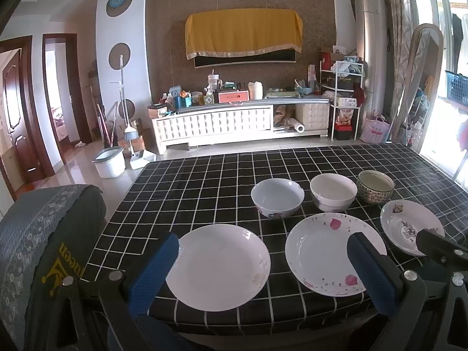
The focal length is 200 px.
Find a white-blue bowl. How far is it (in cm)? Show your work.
Position in the image: (277, 197)
Endpoints: (251, 198), (303, 198)
Apparent size = 303 - 251 = 52 px
Real size ≈ 11.3 cm
Distance = focal length × real size / apparent size = 200 × 11.3 / 52 = 43.5 cm
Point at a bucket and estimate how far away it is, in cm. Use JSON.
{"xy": [108, 163], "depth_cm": 130.3}
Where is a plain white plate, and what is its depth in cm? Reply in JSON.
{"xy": [219, 266], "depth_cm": 31.6}
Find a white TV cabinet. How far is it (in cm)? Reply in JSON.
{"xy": [226, 122], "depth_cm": 175.5}
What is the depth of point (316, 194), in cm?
40.8
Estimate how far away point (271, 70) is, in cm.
187.1
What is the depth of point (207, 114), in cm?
167.8
